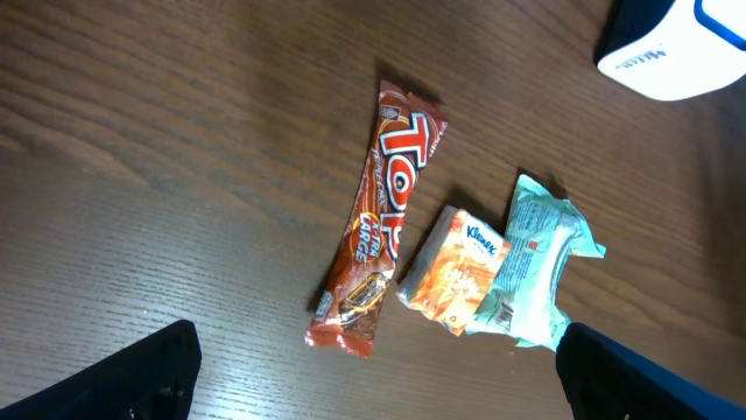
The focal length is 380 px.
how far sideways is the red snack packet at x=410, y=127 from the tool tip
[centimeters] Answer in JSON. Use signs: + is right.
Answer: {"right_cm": 2.1}
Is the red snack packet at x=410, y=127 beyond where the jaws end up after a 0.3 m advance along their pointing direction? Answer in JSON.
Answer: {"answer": false}
